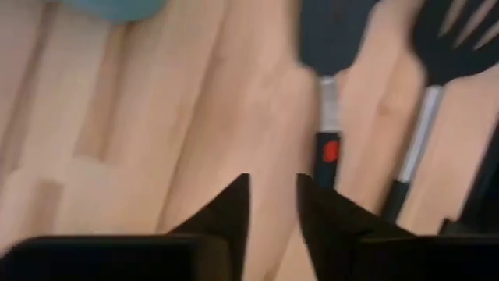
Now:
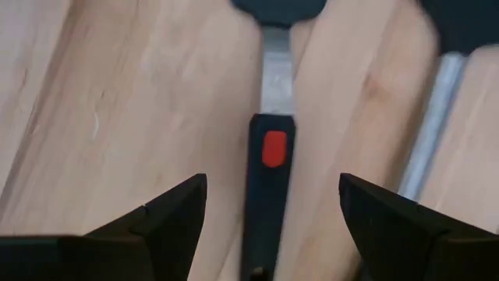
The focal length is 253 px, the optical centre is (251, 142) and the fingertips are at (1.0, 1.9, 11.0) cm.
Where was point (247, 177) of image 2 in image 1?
[315, 171]
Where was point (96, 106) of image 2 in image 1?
[221, 130]
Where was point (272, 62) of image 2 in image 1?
[326, 97]
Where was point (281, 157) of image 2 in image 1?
[334, 157]
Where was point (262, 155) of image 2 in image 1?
[323, 156]
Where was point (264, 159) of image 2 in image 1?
[324, 159]
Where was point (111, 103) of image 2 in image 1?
[230, 128]
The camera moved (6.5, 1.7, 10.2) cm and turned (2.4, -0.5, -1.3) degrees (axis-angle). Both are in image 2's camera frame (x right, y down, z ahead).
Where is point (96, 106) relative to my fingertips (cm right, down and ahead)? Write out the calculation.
Same point in image 1: (221, 130)
Lens distortion: small
Without the rotation = (221, 130) rotated by (-2.4, 0.5, 1.3) degrees = (223, 140)
Disparity in x = 223 - 96 = 127 px
Pixels from centre = 223 - 251 = -28 px
Depth = (focal length * move right - pixels from centre * move ahead) / disparity = (253 * 6.5 - (-28) * 10.2) / 127 = (1644.5 - (-285.6)) / 127 = 1930.1 / 127 = 15.2 cm
Right of the camera = (x - centre x) * depth / focal length = (96 - 251) * 15.2 / 253 = -9.3 cm
Down from the camera = (y - centre y) * depth / focal length = (106 - 142) * 15.2 / 253 = -2.2 cm
Offset = (right, down, depth) - fingertips = (-9.3, -2.2, 15.2) - (1.0, 1.9, 11.0) = (-10.3, -4.1, 4.2) cm
Between the fingers? no
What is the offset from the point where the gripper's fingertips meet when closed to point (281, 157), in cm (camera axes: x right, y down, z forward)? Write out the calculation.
Same point in image 1: (334, 157)
Lens distortion: small
Without the rotation = (334, 157) rotated by (-2.4, 0.5, 1.3) degrees = (336, 170)
Disparity in x = 336 - 281 = 55 px
Pixels from centre = 336 - 251 = 85 px
Depth = (focal length * move right - pixels from centre * move ahead) / disparity = (253 * 6.5 - 85 * 10.2) / 55 = (1644.5 - 867) / 55 = 777.5 / 55 = 14.1 cm
Right of the camera = (x - centre x) * depth / focal length = (281 - 251) * 14.1 / 253 = 1.7 cm
Down from the camera = (y - centre y) * depth / focal length = (157 - 142) * 14.1 / 253 = 0.8 cm
Offset = (right, down, depth) - fingertips = (1.7, 0.8, 14.1) - (1.0, 1.9, 11.0) = (0.7, -1.1, 3.1) cm
Between the fingers? no
